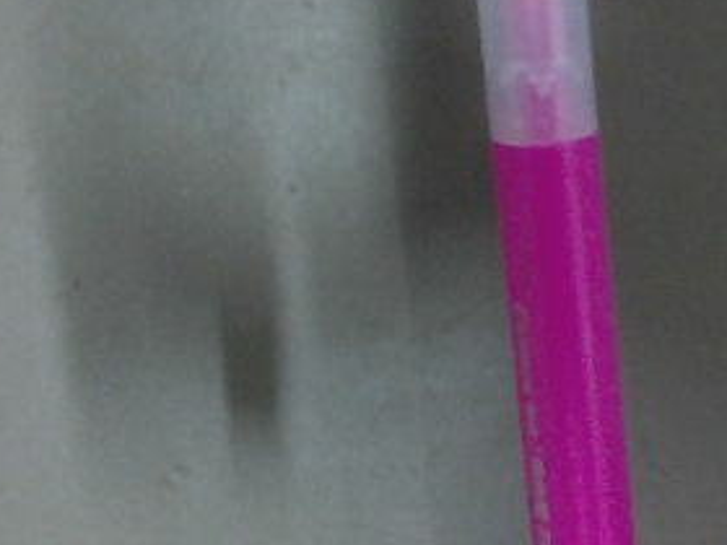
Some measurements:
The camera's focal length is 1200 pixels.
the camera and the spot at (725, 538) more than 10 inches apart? no
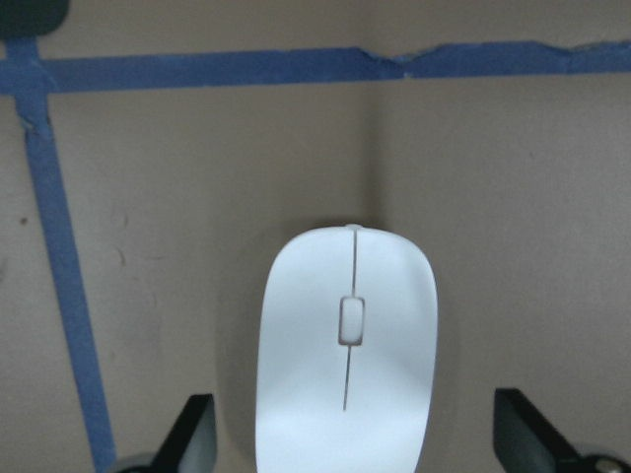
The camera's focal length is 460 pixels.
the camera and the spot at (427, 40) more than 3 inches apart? yes
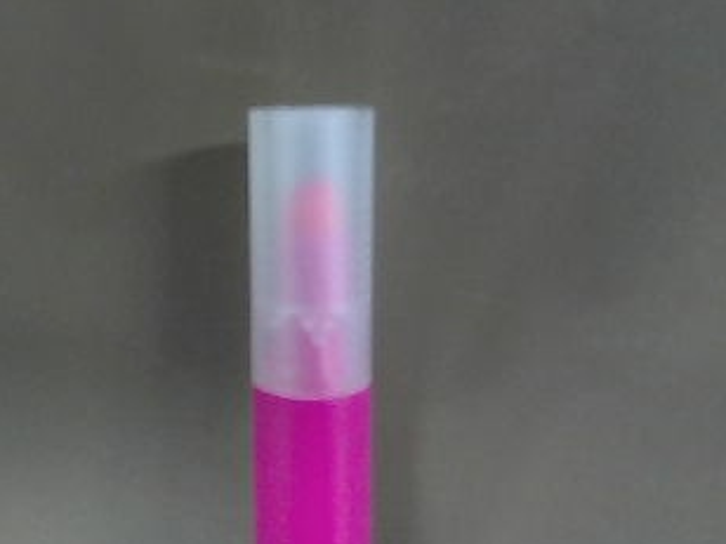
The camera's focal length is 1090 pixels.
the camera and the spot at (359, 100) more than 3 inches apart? yes
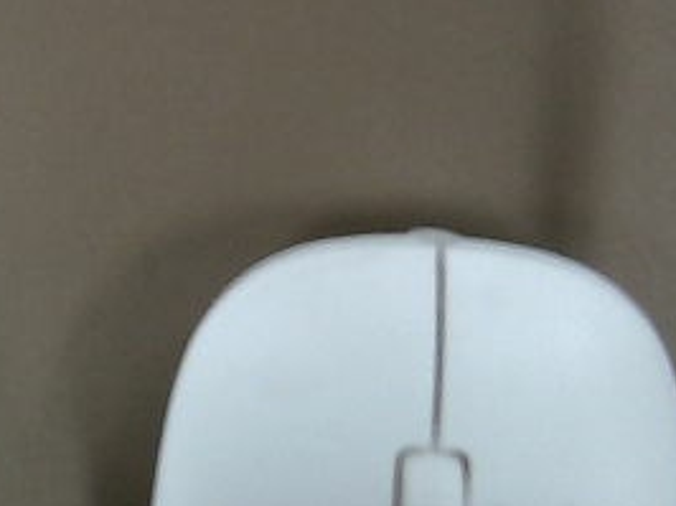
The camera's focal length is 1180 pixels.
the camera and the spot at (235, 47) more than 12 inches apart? no
